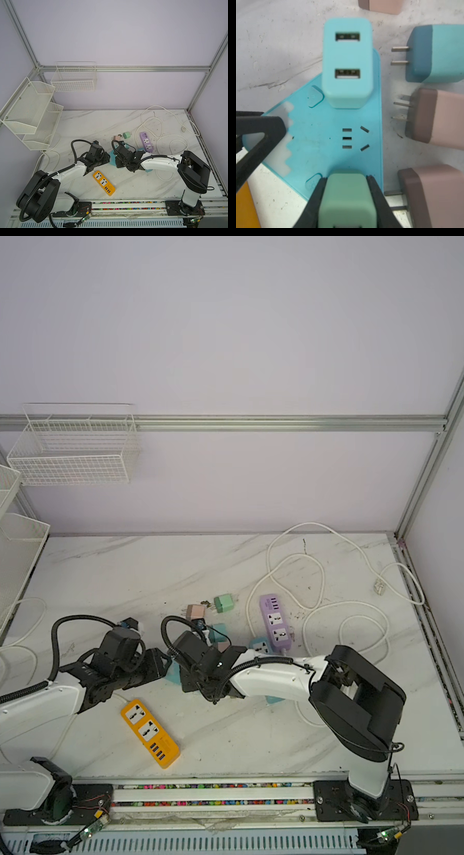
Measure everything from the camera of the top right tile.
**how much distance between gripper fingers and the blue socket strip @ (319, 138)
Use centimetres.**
~3.7 cm

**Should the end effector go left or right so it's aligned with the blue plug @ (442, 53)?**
right

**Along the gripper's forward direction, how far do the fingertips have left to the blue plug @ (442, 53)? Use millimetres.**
~48 mm

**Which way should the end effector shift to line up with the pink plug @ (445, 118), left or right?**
right

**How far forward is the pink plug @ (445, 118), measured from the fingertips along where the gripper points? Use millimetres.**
~22 mm

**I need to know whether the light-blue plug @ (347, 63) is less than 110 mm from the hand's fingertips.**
yes

